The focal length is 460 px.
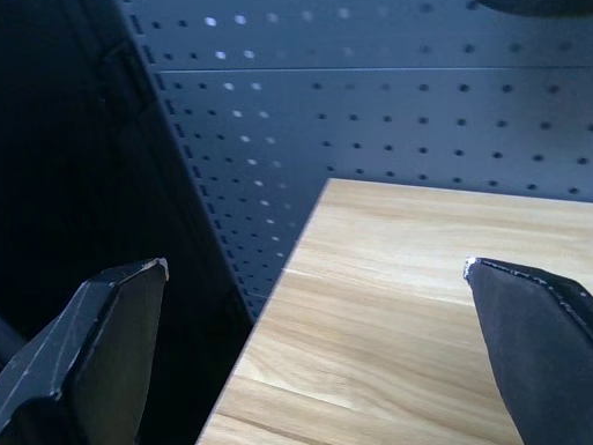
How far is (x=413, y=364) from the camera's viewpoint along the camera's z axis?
0.804 feet

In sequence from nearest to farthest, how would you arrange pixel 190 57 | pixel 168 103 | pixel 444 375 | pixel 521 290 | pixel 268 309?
pixel 521 290 → pixel 444 375 → pixel 268 309 → pixel 190 57 → pixel 168 103

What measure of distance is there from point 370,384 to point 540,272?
6.79 inches

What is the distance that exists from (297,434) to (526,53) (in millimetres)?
239

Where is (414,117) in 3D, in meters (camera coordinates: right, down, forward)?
(0.080, -0.071, 0.313)

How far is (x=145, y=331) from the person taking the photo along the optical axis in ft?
0.286

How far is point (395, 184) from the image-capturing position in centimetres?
35.7

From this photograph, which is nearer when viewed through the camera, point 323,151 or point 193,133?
point 323,151

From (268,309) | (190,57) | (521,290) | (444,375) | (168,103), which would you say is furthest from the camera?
(168,103)

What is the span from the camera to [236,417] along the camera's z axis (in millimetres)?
242

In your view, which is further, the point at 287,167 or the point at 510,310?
the point at 287,167

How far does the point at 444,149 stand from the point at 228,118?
0.179 metres

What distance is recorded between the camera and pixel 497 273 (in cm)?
9.5

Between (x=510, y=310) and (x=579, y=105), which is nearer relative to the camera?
(x=510, y=310)

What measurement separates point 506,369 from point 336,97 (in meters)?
0.267

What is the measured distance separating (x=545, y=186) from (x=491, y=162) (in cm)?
3.8

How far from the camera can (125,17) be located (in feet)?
1.171

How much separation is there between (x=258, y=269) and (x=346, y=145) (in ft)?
0.806

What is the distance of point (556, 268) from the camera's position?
271 mm

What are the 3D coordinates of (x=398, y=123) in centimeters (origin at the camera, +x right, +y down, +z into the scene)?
(7.1, -6.9, 32.2)

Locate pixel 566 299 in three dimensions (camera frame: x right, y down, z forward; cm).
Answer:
(4.5, 1.3, 7.6)

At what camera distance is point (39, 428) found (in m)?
0.059

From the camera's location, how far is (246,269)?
564mm
